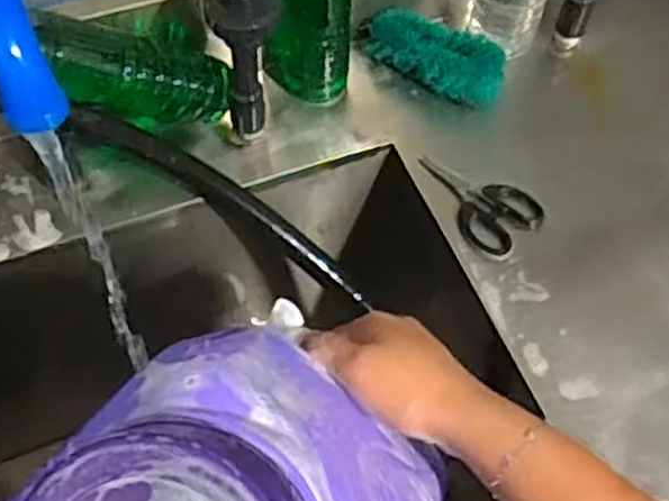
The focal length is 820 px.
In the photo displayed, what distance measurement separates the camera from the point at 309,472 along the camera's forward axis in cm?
33.2

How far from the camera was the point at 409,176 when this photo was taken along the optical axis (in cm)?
67.7

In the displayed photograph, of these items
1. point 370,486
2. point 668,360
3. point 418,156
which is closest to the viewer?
point 370,486

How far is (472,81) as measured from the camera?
0.69 m

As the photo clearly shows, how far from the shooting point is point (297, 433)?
0.35 meters

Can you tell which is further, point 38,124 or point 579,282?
point 579,282

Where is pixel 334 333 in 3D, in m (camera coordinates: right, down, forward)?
(0.000, 0.046, 0.460)

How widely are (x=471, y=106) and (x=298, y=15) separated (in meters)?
0.17

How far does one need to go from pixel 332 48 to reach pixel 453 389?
357mm

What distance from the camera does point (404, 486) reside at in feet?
1.33

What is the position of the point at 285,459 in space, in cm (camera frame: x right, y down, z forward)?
(-1.9, 8.2, 32.4)

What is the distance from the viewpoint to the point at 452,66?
27.15 inches

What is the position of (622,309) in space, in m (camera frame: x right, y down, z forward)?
(0.219, 0.045, 0.618)

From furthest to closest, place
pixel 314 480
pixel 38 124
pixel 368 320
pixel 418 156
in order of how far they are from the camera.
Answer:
1. pixel 418 156
2. pixel 368 320
3. pixel 314 480
4. pixel 38 124

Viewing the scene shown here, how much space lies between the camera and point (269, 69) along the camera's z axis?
704 mm

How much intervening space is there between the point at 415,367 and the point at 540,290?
0.728ft

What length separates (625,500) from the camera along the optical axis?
387 mm

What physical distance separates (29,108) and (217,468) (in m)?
0.14

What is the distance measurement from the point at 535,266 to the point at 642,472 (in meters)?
0.17

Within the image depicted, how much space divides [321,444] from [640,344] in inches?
13.03

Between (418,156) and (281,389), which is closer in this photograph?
(281,389)

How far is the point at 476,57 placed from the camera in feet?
2.28
